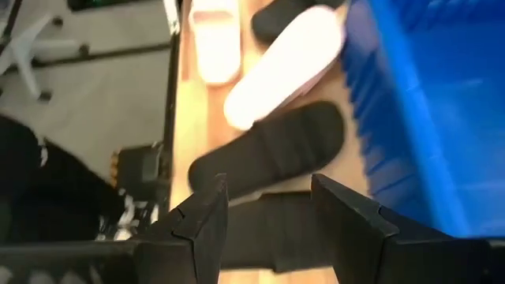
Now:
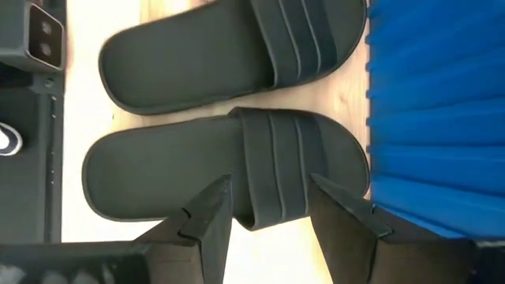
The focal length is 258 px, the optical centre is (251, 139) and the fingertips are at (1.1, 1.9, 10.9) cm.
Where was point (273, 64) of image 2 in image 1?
[280, 166]
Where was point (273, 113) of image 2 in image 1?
[285, 195]
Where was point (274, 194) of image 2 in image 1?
[290, 251]
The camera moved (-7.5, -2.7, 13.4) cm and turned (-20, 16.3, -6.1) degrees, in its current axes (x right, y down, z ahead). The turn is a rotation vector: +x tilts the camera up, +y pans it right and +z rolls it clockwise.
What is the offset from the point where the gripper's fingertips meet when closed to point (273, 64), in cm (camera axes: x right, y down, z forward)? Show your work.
Same point in image 1: (280, 166)
Lens distortion: small
Without the rotation = (280, 166) rotated by (20, -16.3, 6.1) degrees = (207, 73)
Parallax in x = 207 - 273 = -66 px
Pixels from centre = 207 - 251 = -44 px
Depth = (focal length * move right - pixels from centre * move ahead) / parallax = (258 * (-7.5) - (-44) * 13.4) / (-66) = (-1935 - (-589.6)) / (-66) = -1345.4 / (-66) = 20.4 cm
Right of the camera = (x - centre x) * depth / focal length = (273 - 251) * 20.4 / 258 = 1.7 cm
Down from the camera = (y - centre y) * depth / focal length = (64 - 139) * 20.4 / 258 = -5.9 cm
Offset = (right, down, depth) - fingertips = (1.7, -5.9, 20.4) - (1.1, 1.9, 10.9) = (0.6, -7.8, 9.5) cm
Between the fingers? no
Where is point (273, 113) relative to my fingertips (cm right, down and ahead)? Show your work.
Same point in image 1: (285, 195)
Lens distortion: small
Without the rotation = (285, 195) rotated by (20, -16.3, 6.1) degrees = (209, 103)
Parallax in x = 209 - 273 = -64 px
Pixels from centre = 209 - 251 = -42 px
Depth = (focal length * move right - pixels from centre * move ahead) / parallax = (258 * (-7.5) - (-42) * 13.4) / (-64) = (-1935 - (-562.8)) / (-64) = -1372.2 / (-64) = 21.4 cm
Right of the camera = (x - centre x) * depth / focal length = (273 - 251) * 21.4 / 258 = 1.8 cm
Down from the camera = (y - centre y) * depth / focal length = (113 - 139) * 21.4 / 258 = -2.2 cm
Offset = (right, down, depth) - fingertips = (1.8, -2.2, 21.4) - (1.1, 1.9, 10.9) = (0.7, -4.1, 10.5) cm
Between the fingers? no
